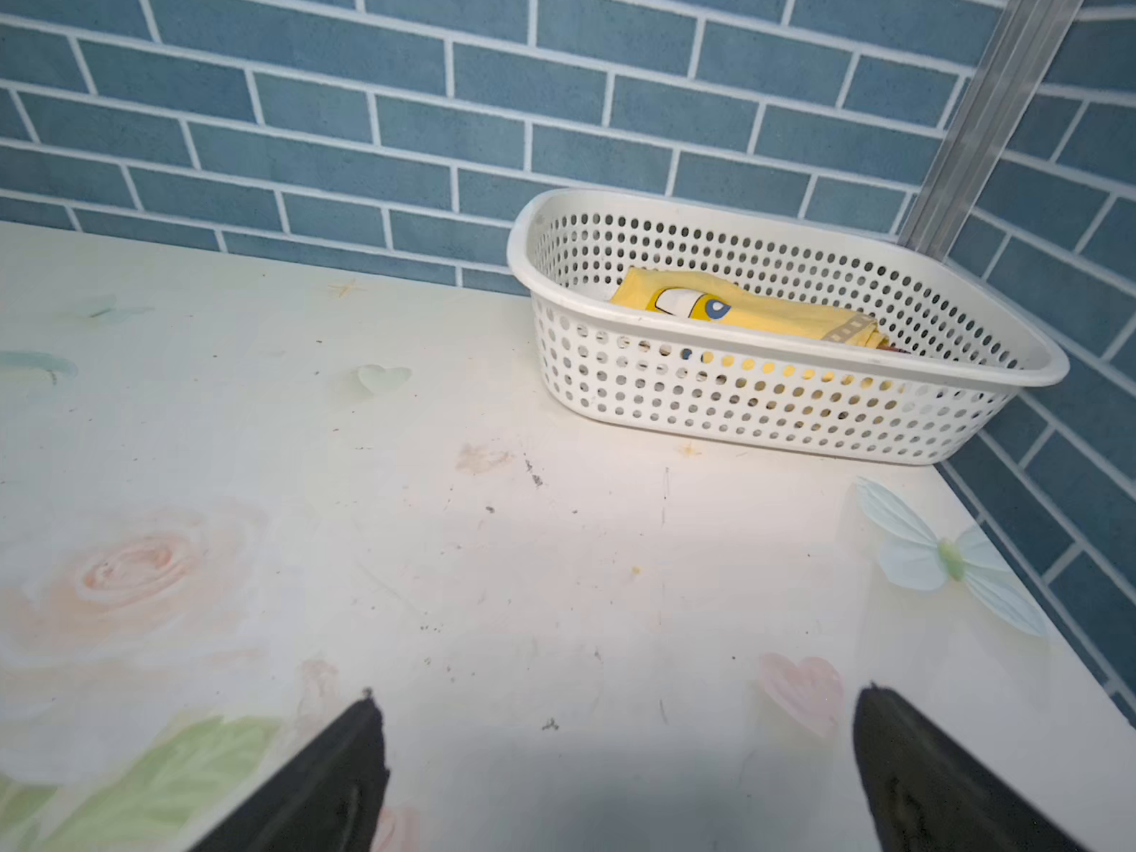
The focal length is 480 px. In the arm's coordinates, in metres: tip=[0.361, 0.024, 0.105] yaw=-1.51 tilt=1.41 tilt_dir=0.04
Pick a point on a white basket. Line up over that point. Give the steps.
White basket: at (654, 371)
Where the gripper would land: below the image
Error right in the image ~ 0.030 m
Error up in the image ~ 0.202 m
Image right, in the arm's axes = (cos(yaw), sin(yaw)) = (cos(-1.51), sin(-1.51)) = (0.061, -0.998)
Image up, in the arm's axes = (-sin(yaw), cos(yaw)) = (0.998, 0.061)
Move = error right * image right + error up * image up = 0.030 * (0.061, -0.998) + 0.202 * (0.998, 0.061) = (0.203, -0.018) m
New position = tip + move = (0.361, 0.024) + (0.203, -0.018) = (0.564, 0.006) m
Length of the move = sqrt(0.203**2 + (-0.018)**2) = 0.204 m
Lined up already (within 0.02 m)? 0.204 >= 0.02, so no
